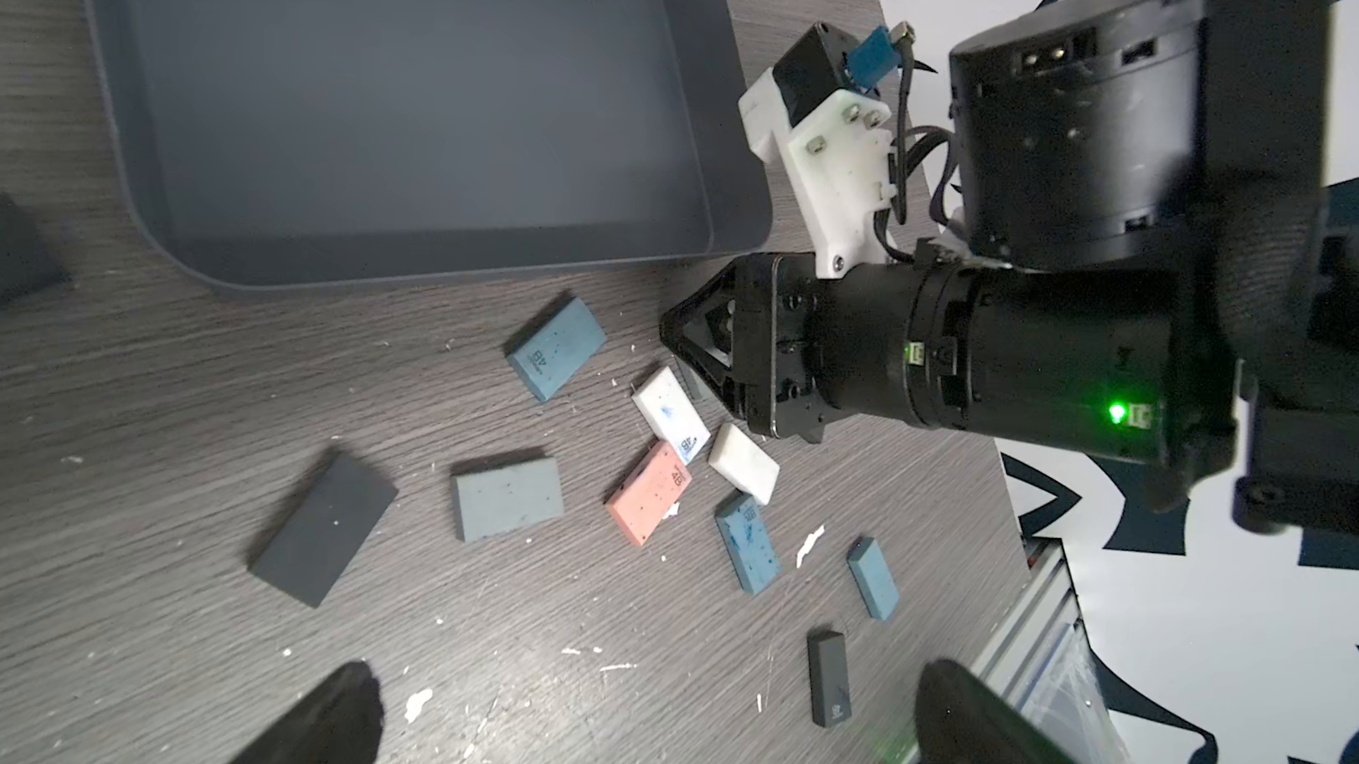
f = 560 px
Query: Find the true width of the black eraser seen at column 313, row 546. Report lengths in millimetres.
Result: 25 millimetres
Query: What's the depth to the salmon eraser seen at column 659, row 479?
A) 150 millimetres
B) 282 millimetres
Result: B
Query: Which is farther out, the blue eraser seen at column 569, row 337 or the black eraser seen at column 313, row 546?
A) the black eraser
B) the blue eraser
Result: B
